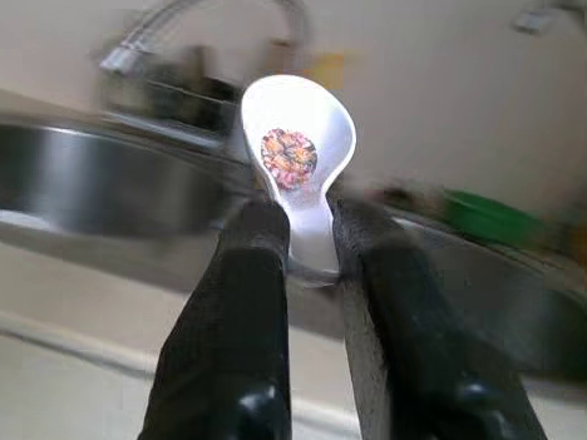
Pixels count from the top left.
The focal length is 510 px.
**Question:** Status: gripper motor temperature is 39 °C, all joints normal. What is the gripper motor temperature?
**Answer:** The gripper motor temperature is 39 °C.

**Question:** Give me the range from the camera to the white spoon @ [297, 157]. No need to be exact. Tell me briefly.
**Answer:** Roughly 6 inches from the viewpoint.

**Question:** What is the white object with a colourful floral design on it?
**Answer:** A spoon.

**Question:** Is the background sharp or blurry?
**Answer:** It's blurry.

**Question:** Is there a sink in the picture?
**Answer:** Yes, there is.

